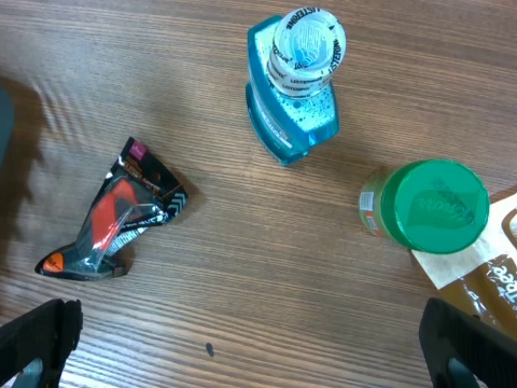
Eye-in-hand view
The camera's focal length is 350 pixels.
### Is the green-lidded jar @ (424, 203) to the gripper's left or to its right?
right

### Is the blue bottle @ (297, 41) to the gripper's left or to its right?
right

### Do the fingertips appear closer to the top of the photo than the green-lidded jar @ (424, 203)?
no

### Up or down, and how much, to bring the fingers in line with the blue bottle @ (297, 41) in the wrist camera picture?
up: 6.6 centimeters

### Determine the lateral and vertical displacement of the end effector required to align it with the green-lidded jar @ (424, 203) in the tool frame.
right: 12.1 centimeters and down: 3.7 centimeters

